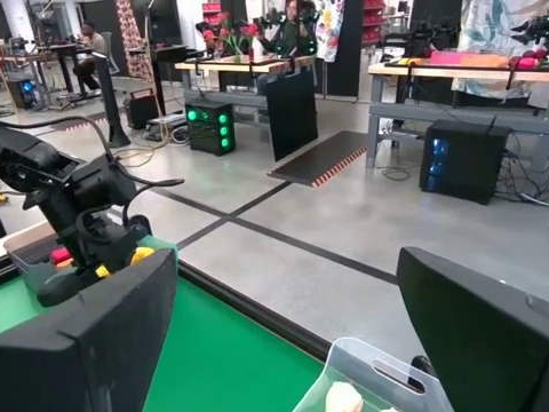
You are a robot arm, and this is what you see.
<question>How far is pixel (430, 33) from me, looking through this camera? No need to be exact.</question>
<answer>about 3.1 metres</answer>
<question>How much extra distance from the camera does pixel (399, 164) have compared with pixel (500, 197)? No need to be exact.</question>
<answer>about 0.7 metres</answer>
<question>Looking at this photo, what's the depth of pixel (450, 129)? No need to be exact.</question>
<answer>about 2.7 metres</answer>
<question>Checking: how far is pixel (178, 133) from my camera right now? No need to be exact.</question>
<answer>about 4.5 metres</answer>
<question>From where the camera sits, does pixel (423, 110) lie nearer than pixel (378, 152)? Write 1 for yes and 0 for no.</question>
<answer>1</answer>
